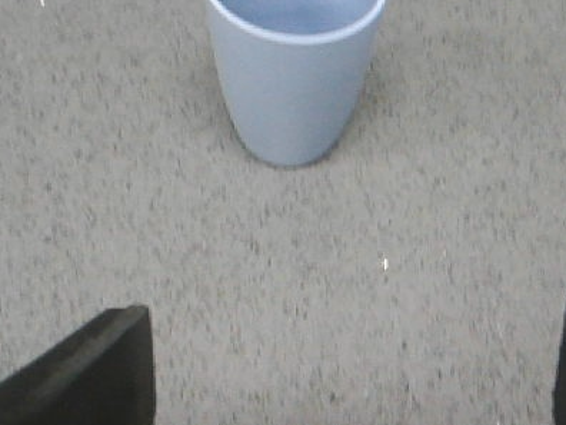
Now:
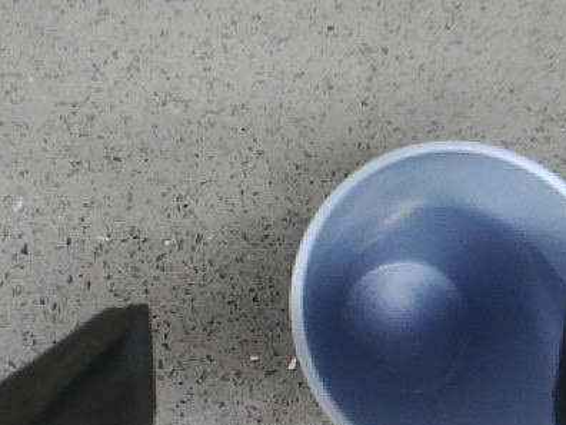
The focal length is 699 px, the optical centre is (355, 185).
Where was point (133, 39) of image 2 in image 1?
out of view
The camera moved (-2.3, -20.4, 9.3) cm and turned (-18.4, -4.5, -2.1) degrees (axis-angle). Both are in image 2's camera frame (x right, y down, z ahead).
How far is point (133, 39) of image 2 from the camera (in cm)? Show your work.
Same point in image 1: out of view, so can't triangulate
Estimated depth: about 28.7 cm
